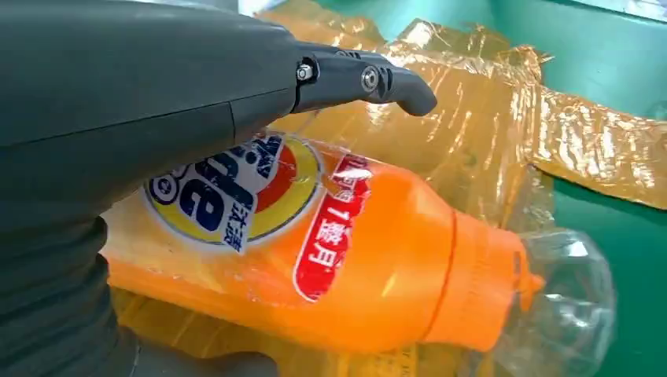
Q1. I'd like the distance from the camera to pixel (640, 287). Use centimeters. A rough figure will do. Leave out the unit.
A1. 20

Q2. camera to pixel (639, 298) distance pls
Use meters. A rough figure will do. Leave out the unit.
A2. 0.19

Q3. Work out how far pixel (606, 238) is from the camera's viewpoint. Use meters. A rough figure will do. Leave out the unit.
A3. 0.22

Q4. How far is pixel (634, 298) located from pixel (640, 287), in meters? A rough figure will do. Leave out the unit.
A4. 0.01

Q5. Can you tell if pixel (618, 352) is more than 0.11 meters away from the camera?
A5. Yes.

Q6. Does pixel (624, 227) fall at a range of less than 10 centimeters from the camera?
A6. No.

